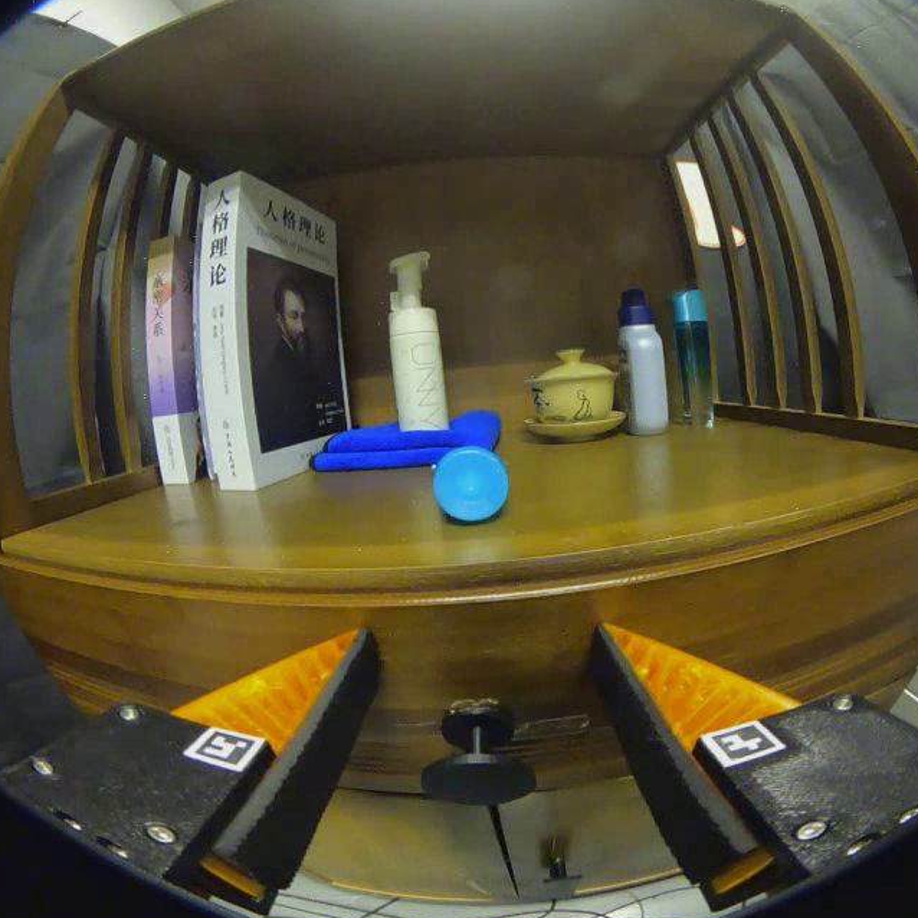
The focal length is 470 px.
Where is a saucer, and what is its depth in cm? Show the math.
Position in the image: (559, 429)
Opposite edges: (530, 431), (620, 423)
Apparent size = √((620 - 530)² + (431 - 423)²) = 90 px
Actual size ≈ 7.5 cm
Distance = focal length × actual size / apparent size = 470 × 7.5 / 90 = 39.2 cm
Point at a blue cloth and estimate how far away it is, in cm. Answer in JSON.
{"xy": [367, 448], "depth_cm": 35.3}
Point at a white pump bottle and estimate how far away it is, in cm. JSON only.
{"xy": [412, 318], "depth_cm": 38.5}
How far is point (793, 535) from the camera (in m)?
0.148
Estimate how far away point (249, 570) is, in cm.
15.1
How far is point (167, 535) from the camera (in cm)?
19.1
